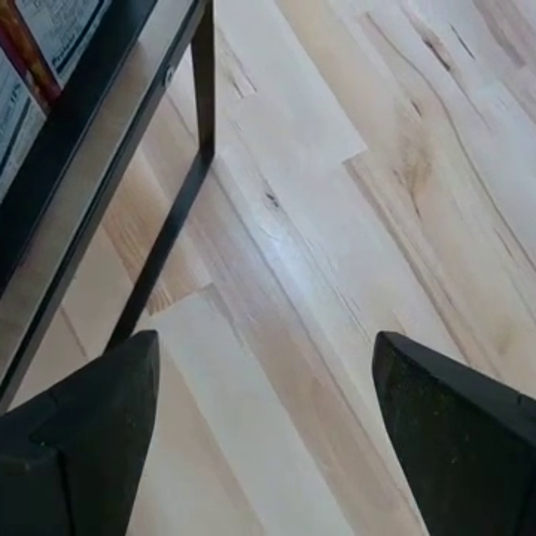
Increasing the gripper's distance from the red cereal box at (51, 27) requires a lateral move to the right.
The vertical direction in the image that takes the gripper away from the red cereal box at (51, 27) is down.
